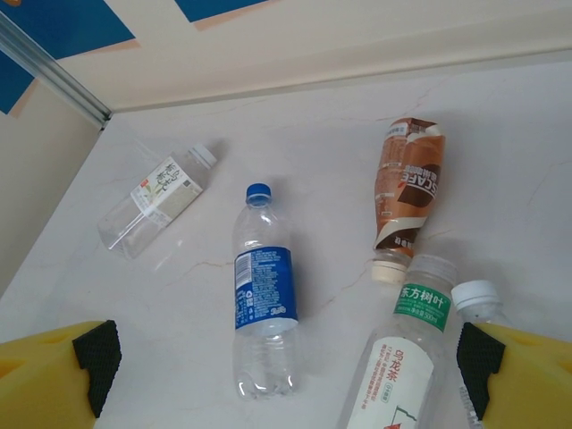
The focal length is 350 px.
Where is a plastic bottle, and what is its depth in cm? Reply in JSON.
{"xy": [264, 346], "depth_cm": 31.7}
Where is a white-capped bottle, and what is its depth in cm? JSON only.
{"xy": [477, 303], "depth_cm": 26.2}
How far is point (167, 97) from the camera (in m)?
0.71
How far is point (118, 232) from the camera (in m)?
0.49
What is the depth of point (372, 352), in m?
0.26
